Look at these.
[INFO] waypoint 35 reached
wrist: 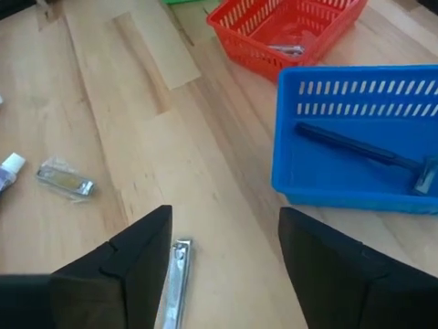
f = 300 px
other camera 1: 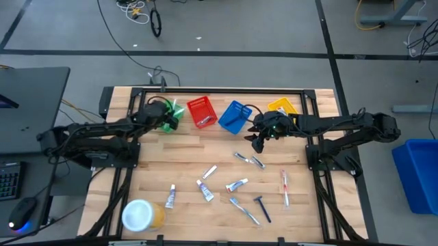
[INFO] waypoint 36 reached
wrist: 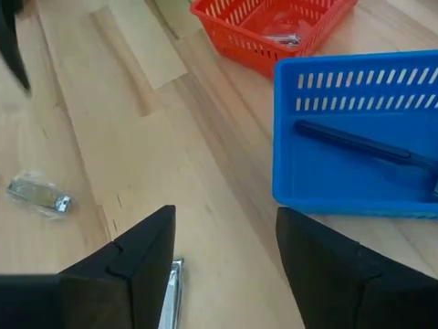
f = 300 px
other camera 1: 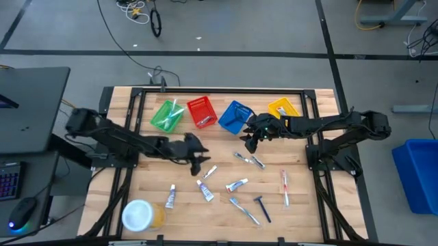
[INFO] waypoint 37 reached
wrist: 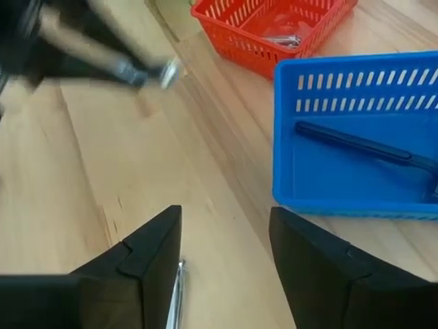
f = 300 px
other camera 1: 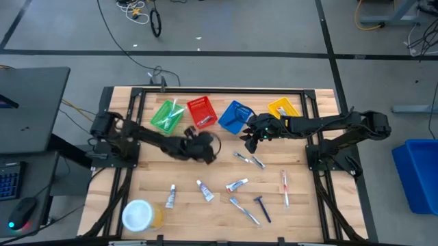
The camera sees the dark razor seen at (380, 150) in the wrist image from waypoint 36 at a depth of 22.5 centimeters.
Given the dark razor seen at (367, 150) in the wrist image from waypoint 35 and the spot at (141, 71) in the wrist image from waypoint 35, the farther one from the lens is the spot at (141, 71) in the wrist image from waypoint 35.
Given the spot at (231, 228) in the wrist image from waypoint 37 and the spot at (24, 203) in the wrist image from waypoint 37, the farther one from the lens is the spot at (24, 203) in the wrist image from waypoint 37.
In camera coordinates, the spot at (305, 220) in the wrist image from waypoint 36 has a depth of 9.2 centimeters.
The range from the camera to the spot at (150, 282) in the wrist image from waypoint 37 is 6.6 centimeters.
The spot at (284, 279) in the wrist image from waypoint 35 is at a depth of 23.4 centimeters.
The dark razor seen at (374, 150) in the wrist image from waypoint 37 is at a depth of 22.7 centimeters.
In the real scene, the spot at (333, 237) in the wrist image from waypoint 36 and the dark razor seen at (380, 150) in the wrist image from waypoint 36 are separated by 17.4 centimeters, point to point.
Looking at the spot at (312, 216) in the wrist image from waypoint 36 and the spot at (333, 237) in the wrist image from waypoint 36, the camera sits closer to the spot at (333, 237) in the wrist image from waypoint 36.
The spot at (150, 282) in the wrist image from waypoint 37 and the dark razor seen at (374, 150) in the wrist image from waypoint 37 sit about 21.1 centimeters from each other.
